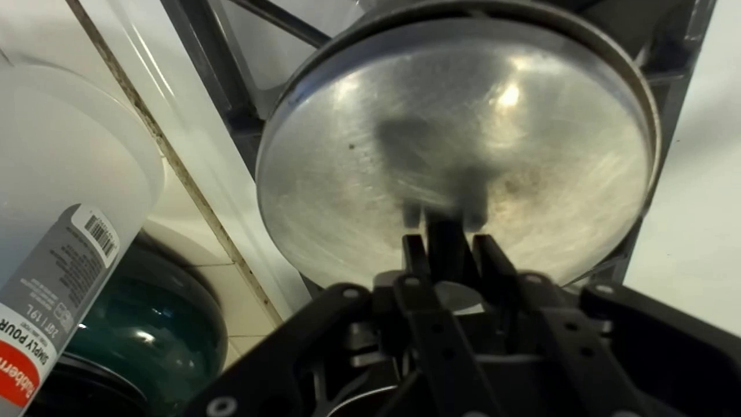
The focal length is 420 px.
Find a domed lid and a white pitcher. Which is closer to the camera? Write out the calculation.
Domed lid: at (359, 191), depth ≈ 15.7 cm
White pitcher: at (69, 139), depth ≈ 22.4 cm
Comparison: 15.7 < 22.4
Closer: domed lid
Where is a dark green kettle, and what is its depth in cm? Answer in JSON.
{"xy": [156, 330], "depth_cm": 31.7}
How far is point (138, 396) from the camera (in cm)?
32.8
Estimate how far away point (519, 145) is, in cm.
13.9
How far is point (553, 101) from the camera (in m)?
0.128
